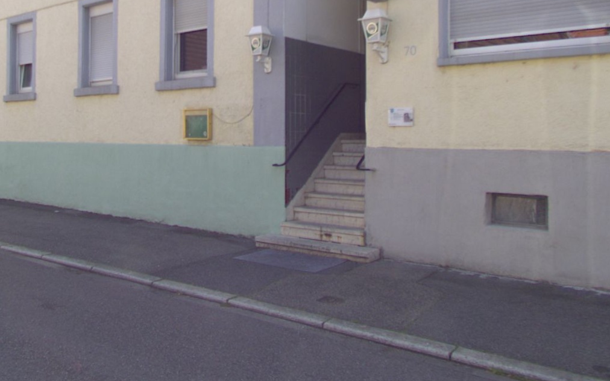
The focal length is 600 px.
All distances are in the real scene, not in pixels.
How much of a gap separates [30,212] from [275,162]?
5.37 metres

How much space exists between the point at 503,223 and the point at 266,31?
11.7ft

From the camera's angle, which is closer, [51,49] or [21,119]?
[51,49]

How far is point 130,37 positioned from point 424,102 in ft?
17.1

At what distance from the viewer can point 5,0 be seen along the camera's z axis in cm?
1192

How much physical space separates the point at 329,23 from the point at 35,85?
6.33m

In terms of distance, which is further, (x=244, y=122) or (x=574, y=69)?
(x=244, y=122)

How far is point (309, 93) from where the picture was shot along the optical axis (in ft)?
27.6

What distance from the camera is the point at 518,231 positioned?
21.6 ft

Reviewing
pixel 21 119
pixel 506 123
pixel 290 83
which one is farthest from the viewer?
pixel 21 119

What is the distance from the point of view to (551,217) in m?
6.58

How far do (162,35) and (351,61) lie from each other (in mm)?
3617

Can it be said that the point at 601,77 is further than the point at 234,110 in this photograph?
No

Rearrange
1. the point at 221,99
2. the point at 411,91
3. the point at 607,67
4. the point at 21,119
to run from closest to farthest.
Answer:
the point at 607,67 → the point at 411,91 → the point at 221,99 → the point at 21,119

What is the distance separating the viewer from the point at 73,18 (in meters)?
10.6

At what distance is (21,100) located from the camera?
11625 mm

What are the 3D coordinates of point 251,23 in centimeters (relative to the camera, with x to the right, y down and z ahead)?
(-75, -226, 827)

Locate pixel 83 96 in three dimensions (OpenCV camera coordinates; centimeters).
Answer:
(-407, -165, 1052)

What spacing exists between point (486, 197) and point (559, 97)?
3.88 ft

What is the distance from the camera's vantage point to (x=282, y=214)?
813 centimetres

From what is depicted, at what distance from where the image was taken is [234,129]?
8550 millimetres

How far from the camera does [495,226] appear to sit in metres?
6.71

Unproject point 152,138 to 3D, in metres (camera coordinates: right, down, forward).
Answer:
(-2.46, -0.80, 9.50)
